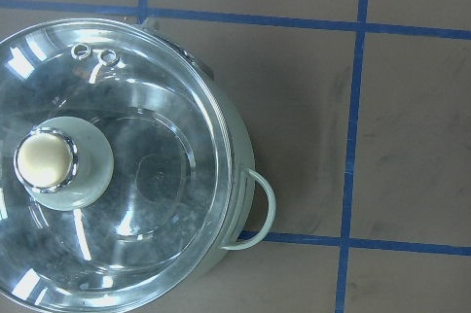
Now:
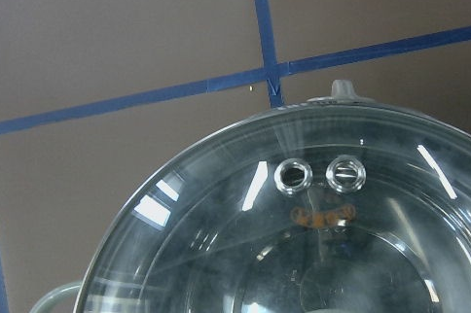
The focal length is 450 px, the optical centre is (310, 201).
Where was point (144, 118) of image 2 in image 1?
[49, 19]
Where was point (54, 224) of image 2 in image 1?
out of view
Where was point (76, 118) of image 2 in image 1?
[2, 7]
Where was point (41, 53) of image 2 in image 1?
out of view
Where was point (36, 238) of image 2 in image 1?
out of view
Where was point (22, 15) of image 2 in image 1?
out of view
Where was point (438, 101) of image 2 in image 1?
[244, 60]
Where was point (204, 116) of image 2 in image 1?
hidden
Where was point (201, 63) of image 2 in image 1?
out of view
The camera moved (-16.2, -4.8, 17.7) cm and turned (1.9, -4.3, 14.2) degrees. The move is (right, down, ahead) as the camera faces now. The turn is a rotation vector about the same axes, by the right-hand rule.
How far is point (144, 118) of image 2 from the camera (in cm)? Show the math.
In image 1: (49, 19)
Lens distortion: small
Corrected for the turn = (49, 19) rotated by (-1.9, 4.3, -14.2) degrees = (62, 105)
Disparity in x = 62 − 144 = -82 px
Pixels from centre = 62 − 310 = -248 px
Depth = (focal length × move right − pixels from centre × move ahead) / disparity = (450 × (-16.2) − (-248) × 17.7) / (-82) = (-7290 − (-4389.6)) / (-82) = -2900.4 / (-82) = 35.4 cm
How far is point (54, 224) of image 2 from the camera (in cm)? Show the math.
In image 1: out of view, so can't triangulate
Depth ≈ 34.9 cm
